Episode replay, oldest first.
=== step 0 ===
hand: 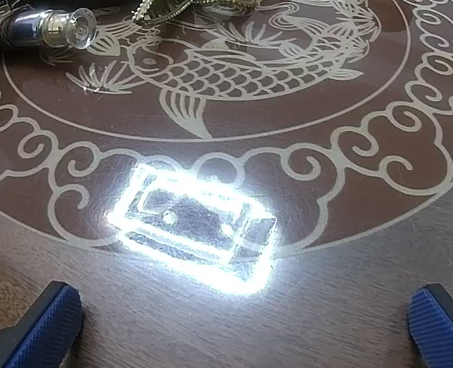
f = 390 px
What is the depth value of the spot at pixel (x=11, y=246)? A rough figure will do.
Estimated at 13 cm.

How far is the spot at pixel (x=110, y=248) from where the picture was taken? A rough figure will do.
13 cm, roughly.

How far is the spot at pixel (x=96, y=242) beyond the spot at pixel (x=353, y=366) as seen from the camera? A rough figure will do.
The spot at pixel (x=96, y=242) is 3 cm farther back.

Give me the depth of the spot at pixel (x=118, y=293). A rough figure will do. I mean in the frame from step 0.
Looks like 12 cm.

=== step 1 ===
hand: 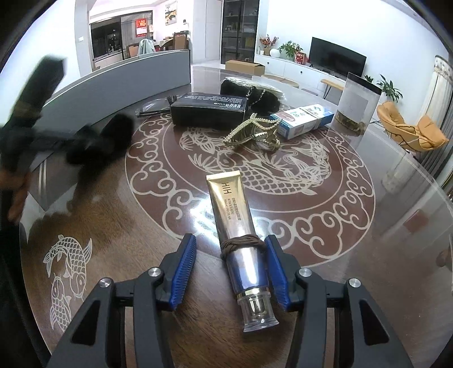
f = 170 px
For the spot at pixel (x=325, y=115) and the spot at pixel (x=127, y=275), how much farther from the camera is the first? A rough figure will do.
14 cm, approximately.

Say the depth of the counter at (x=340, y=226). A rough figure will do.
Looks like 14 cm.

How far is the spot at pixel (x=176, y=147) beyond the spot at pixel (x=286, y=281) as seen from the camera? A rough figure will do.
I'd say 13 cm.

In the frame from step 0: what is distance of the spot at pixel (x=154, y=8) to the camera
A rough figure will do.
18 cm or so.

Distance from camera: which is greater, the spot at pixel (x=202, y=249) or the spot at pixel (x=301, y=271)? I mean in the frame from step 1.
The spot at pixel (x=202, y=249), by depth.

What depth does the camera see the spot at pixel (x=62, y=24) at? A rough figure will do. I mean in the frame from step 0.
That's 17 cm.

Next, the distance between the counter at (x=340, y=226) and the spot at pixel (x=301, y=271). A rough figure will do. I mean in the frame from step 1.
It's about 10 cm.

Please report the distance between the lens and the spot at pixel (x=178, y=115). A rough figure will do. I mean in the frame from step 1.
Estimated at 23 cm.

